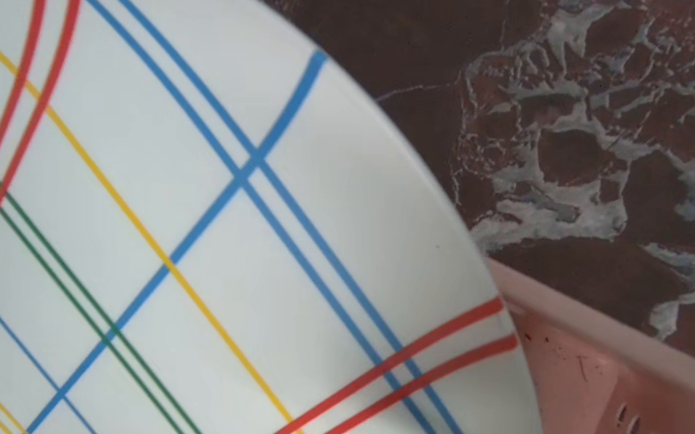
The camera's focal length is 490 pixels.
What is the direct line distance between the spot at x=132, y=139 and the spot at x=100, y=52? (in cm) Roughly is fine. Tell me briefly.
Roughly 2 centimetres in a straight line.
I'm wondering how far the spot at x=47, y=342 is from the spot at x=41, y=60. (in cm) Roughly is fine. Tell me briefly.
Best guess: 10 centimetres.
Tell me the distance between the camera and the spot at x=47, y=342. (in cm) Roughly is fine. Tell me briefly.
Approximately 19 centimetres.
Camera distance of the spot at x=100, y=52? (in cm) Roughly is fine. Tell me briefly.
About 14 centimetres from the camera.
